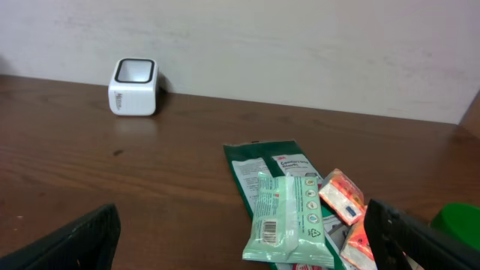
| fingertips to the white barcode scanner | 0.45 meters |
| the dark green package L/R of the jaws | right |
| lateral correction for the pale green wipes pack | right |
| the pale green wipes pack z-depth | 0.24 meters |
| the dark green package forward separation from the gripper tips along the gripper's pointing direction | 0.27 meters |
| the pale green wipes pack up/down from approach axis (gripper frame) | 0.12 meters down |
